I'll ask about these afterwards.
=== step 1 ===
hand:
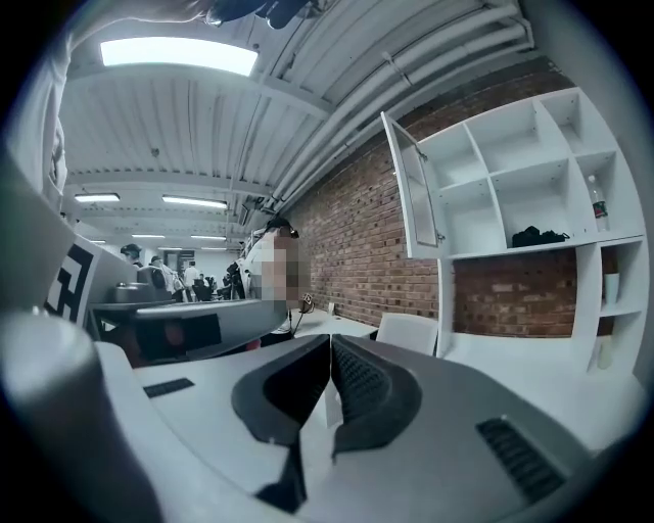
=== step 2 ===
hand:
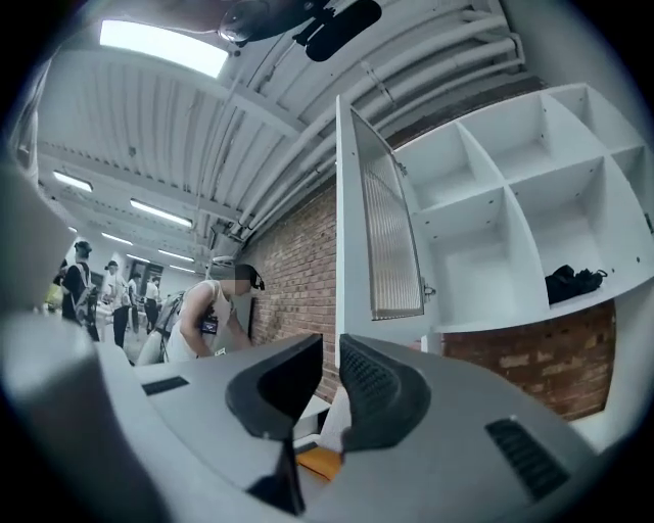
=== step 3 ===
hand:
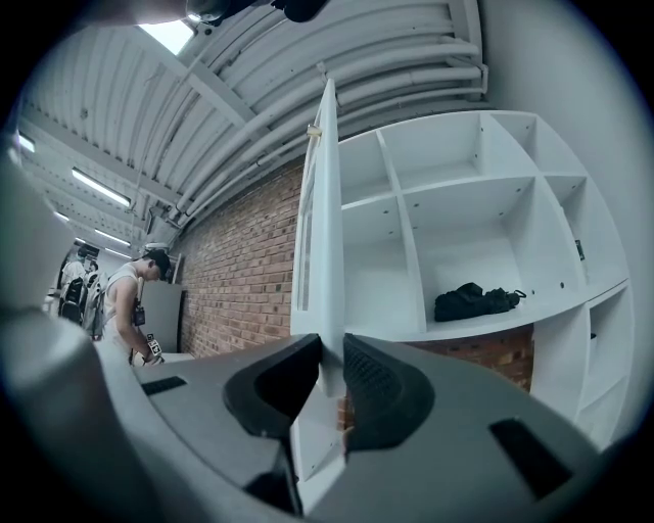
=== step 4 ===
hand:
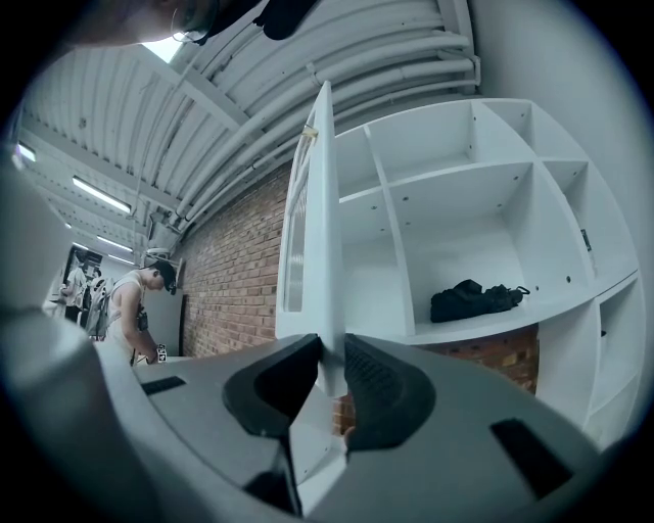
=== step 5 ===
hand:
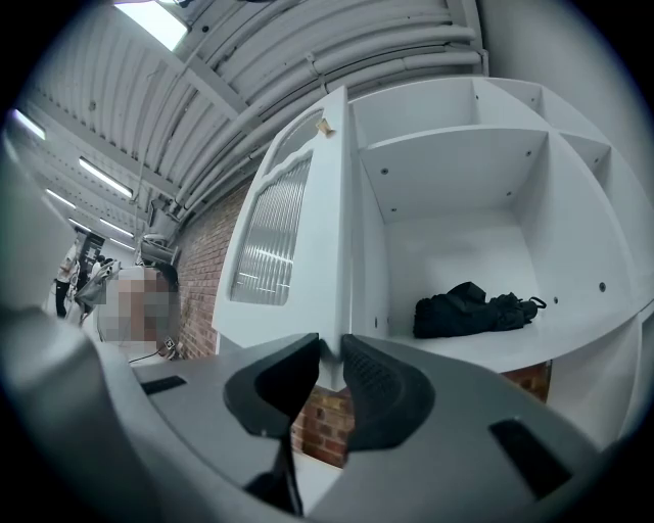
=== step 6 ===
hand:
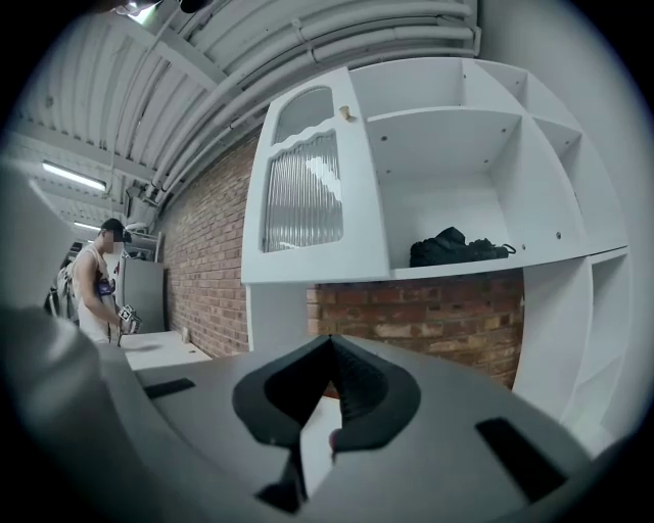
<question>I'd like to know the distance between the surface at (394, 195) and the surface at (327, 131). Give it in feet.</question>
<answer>I get 0.9 feet.</answer>
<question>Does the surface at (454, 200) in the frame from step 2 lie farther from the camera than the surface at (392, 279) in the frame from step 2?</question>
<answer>Yes</answer>
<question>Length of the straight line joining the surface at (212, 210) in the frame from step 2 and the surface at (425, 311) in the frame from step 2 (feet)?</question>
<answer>About 9.9 feet, straight-line.</answer>
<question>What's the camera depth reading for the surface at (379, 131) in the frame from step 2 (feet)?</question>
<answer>3.1 feet from the camera.</answer>
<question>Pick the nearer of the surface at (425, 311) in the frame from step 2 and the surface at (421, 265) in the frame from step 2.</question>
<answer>Should be the surface at (425, 311) in the frame from step 2.</answer>
